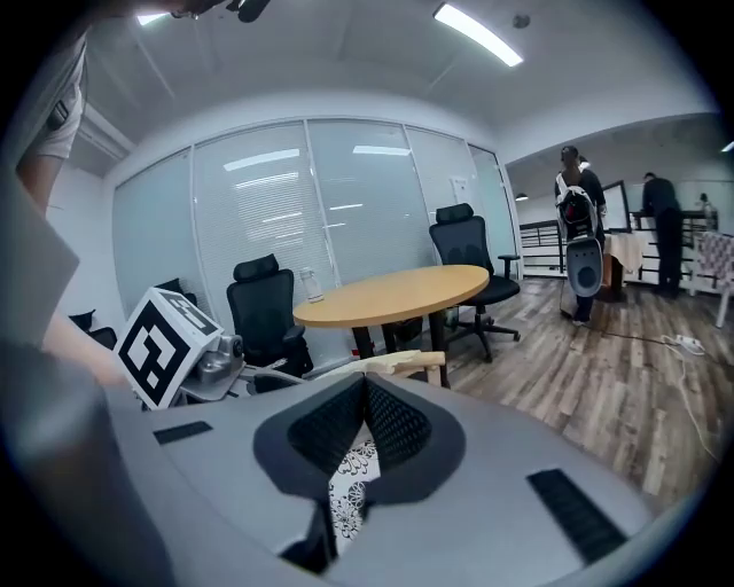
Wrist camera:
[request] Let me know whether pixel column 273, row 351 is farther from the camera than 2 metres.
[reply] nope
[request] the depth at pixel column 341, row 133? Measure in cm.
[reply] 133.6 centimetres
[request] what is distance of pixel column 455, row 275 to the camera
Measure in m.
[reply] 0.730 metres
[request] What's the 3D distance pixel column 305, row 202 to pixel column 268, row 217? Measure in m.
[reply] 0.328 metres
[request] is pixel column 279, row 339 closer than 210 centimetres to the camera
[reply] yep
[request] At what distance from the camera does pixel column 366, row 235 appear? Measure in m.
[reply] 1.514 metres
